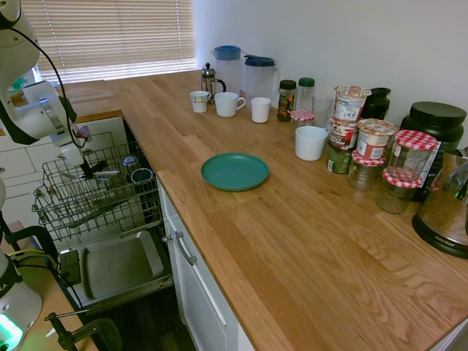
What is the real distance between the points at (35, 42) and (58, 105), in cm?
20.0
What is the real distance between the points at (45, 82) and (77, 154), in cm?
22.6
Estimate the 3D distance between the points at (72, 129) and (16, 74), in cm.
27.7
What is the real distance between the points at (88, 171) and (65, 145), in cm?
17.2
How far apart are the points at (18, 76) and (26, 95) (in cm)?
20.8
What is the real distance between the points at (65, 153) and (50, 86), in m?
0.205
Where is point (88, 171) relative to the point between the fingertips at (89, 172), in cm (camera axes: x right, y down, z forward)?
0.4, -0.3, -1.3
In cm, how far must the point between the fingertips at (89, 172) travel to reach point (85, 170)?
2.2
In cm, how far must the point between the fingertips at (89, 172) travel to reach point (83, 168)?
3.4
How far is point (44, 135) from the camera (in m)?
0.819
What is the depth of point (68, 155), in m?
0.901
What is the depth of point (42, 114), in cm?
78.5
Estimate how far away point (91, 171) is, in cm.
105.0
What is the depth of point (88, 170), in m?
1.042
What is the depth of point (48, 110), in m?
0.790
